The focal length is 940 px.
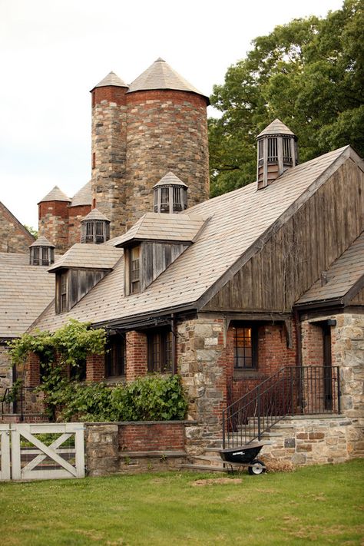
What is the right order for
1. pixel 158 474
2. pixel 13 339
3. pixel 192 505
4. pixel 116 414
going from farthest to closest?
pixel 13 339
pixel 116 414
pixel 158 474
pixel 192 505

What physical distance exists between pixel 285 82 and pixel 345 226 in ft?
53.8

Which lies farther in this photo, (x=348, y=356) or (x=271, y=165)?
(x=271, y=165)

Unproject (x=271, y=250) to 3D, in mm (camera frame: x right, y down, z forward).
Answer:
(2112, -526, 22250)

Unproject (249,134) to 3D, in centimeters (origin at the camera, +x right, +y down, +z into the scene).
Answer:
(332, -679, 4606)

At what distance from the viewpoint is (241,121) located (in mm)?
46344

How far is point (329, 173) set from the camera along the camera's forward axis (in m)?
23.2

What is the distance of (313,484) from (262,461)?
2173 millimetres

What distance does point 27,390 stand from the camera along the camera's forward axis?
3191 cm

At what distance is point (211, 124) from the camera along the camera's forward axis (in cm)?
4666

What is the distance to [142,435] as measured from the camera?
776 inches

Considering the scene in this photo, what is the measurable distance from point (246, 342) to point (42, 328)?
1145cm

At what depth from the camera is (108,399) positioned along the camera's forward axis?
24.2 metres

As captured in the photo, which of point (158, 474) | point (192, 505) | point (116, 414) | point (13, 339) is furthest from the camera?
point (13, 339)

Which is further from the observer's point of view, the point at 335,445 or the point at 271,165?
the point at 271,165

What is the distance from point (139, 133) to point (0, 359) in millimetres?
12503

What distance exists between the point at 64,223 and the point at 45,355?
2051cm

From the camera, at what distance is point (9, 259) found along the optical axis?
136 ft

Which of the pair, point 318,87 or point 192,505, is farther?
point 318,87

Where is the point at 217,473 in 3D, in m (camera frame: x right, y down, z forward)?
(0.70, 3.94, 18.55)

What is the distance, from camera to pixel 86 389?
25906 millimetres

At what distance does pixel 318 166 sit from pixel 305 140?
534 inches

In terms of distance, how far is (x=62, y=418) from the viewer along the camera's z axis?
88.0ft
